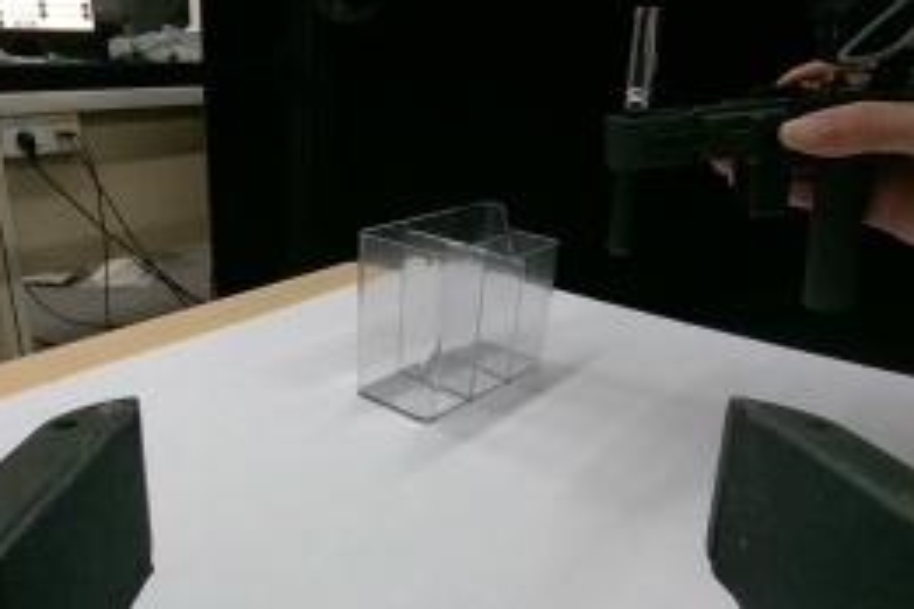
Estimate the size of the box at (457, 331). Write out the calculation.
Actual span ≈ 12.6 cm
Edge pixels: (457, 208), (457, 407)
Span in pixels = 407 - 208 = 199 px
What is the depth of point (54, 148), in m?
1.60
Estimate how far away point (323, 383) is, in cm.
48.7
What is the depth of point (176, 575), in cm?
31.5
